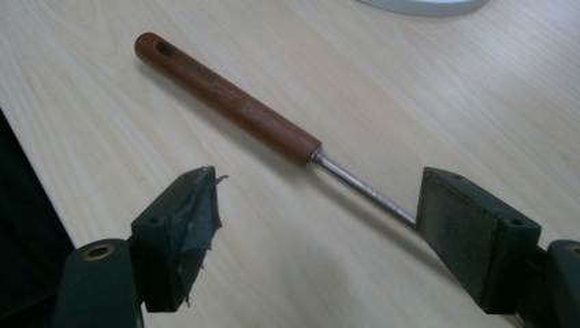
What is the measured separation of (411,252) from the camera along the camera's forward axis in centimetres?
15.3

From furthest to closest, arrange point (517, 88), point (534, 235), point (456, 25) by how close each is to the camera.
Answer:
point (456, 25), point (517, 88), point (534, 235)

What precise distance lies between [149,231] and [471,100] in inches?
8.69

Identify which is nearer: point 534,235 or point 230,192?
point 534,235

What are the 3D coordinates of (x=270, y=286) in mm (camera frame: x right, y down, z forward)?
(-9, 57, 137)

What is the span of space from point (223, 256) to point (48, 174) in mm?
97

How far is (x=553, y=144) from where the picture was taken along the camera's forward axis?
0.650ft

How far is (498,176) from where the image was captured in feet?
0.593

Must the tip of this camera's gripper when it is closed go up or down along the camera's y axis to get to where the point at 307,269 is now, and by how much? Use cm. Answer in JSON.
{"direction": "down", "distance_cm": 4.4}

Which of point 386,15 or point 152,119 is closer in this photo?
point 152,119

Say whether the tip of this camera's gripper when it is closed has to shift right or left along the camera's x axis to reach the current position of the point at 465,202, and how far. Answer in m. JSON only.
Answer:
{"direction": "right", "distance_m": 0.037}

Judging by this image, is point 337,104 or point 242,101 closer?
point 242,101

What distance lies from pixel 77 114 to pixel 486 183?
0.240 meters

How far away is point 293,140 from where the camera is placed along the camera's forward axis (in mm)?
153

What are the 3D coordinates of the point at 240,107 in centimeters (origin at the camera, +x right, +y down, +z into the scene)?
(-2.6, -3.0, 15.8)

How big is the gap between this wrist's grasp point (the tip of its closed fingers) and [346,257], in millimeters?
57

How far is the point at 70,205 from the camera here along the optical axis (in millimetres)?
142

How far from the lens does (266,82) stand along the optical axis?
19.0 centimetres

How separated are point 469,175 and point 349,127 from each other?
0.255 feet

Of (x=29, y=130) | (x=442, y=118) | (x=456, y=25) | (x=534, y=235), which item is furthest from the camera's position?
(x=456, y=25)

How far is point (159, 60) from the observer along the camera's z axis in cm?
16.7

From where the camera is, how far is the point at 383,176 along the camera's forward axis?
171mm

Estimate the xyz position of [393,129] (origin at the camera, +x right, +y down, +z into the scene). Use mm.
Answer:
(65, -22, 187)

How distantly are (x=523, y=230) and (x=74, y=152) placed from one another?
0.188 meters

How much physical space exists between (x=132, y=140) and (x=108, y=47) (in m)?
0.073

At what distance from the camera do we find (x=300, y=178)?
0.537 feet

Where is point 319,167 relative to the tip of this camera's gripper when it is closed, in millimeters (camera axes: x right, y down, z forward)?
(8, -4, 56)
